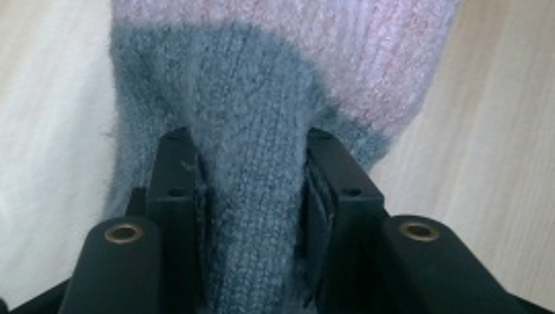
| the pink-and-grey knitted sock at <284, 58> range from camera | 3.8 inches |
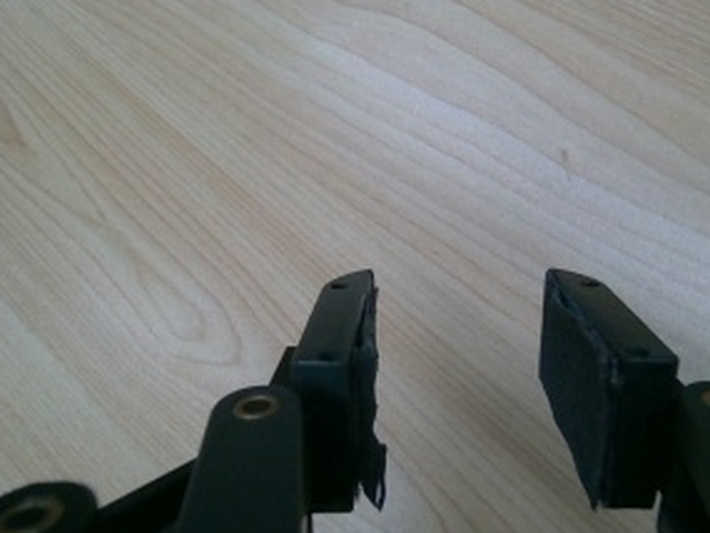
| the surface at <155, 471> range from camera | 6.0 inches |
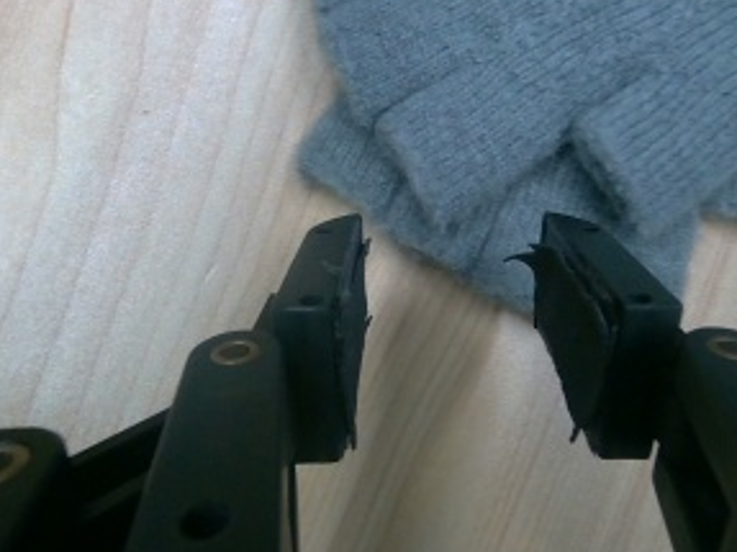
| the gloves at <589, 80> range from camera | 4.4 inches |
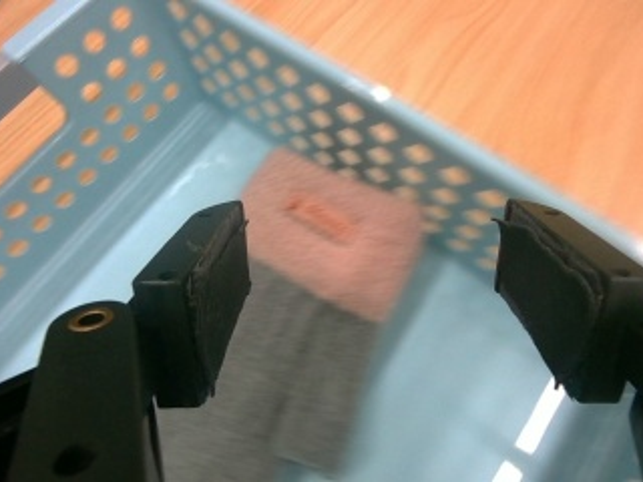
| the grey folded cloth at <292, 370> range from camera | 6.8 inches |
